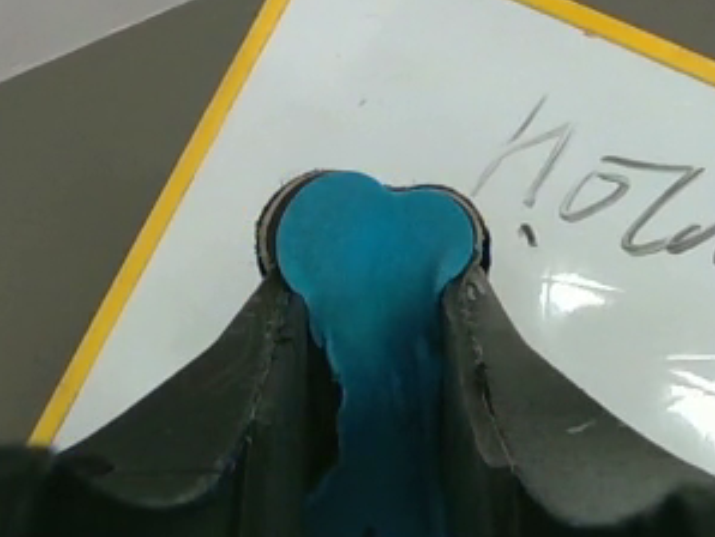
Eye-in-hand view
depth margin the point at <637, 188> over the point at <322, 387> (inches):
4.1
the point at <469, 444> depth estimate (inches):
3.6
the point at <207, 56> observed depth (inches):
17.1
